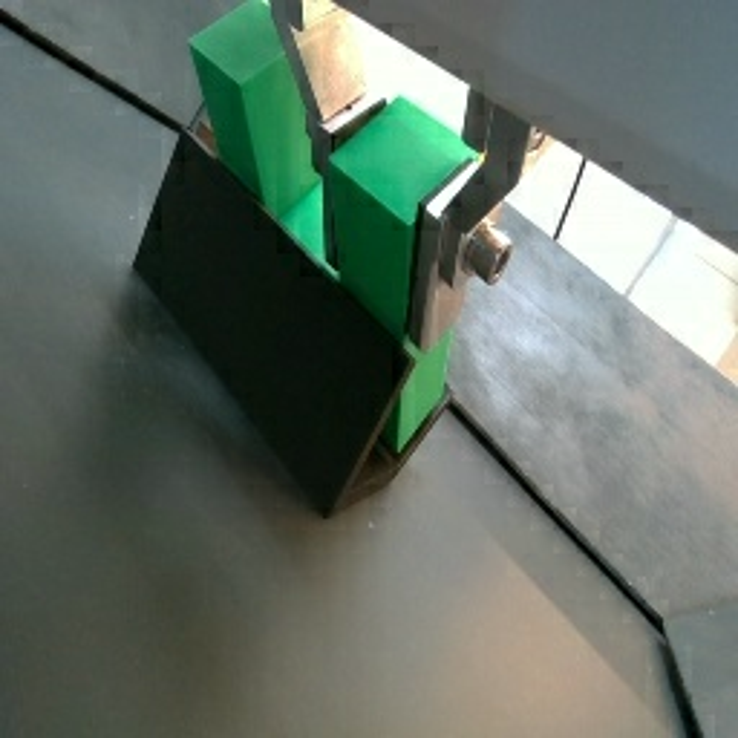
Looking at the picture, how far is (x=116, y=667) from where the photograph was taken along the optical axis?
0.252 ft

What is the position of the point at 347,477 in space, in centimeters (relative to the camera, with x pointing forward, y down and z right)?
(14.6, 2.5, -0.4)

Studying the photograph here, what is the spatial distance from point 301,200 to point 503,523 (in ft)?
0.571

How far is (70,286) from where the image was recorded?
149 millimetres

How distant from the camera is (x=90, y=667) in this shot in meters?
0.074

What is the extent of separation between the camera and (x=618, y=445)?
356 millimetres

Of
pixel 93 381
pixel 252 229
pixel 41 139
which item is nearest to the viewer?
pixel 93 381

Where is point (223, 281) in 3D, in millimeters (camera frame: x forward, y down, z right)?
(168, -25, -51)

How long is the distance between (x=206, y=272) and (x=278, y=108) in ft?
0.173

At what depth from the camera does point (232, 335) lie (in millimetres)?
166

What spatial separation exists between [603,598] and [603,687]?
10.0 cm

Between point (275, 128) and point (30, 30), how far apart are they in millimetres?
325

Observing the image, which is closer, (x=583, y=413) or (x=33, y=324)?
(x=33, y=324)

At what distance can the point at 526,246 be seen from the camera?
44.7 centimetres

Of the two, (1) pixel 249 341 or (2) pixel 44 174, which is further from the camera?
(2) pixel 44 174

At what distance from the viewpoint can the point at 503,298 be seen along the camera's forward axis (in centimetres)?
41.5

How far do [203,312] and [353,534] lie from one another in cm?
8.4

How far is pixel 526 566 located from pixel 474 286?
0.761 feet

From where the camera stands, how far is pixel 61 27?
0.369m

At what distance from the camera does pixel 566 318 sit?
410mm

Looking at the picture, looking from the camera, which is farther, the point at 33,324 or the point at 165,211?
the point at 165,211

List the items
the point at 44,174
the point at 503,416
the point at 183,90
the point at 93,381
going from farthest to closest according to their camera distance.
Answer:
the point at 183,90
the point at 503,416
the point at 44,174
the point at 93,381

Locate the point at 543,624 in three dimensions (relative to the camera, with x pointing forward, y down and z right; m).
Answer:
(0.195, 0.082, 0.080)
